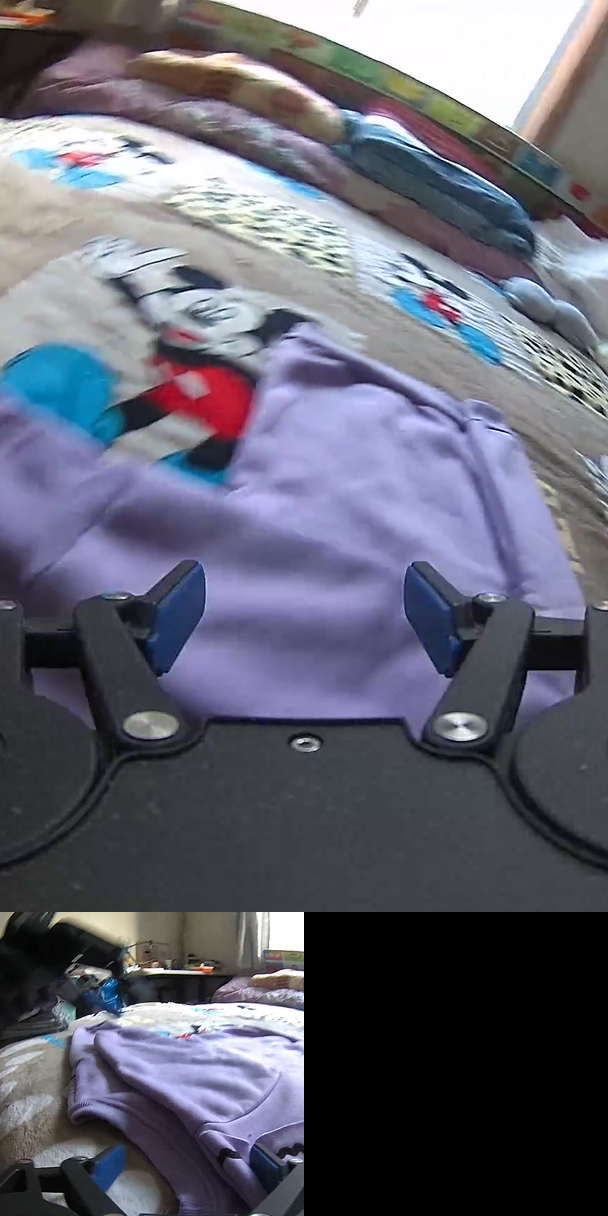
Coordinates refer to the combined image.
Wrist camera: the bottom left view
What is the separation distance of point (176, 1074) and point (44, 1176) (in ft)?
0.604

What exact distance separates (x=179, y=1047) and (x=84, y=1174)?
0.890 ft

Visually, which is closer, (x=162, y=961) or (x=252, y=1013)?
(x=252, y=1013)

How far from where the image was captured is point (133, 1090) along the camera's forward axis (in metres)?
0.232

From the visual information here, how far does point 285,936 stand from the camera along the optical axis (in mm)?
1614

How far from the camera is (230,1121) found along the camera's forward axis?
170 mm

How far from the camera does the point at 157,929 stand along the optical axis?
7.310ft

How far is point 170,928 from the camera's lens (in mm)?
2316

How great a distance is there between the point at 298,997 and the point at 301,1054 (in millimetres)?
1073

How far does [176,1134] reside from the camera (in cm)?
17.3

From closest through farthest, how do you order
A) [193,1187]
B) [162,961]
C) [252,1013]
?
[193,1187]
[252,1013]
[162,961]

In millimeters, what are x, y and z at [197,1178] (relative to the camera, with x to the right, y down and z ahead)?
(25, 67, 136)

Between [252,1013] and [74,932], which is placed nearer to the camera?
[74,932]

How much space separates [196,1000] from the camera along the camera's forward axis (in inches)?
86.21

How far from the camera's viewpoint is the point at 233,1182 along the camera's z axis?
0.122 metres

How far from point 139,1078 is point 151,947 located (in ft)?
7.088

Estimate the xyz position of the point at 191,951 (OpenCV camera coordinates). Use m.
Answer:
(0.370, -1.153, 2.370)
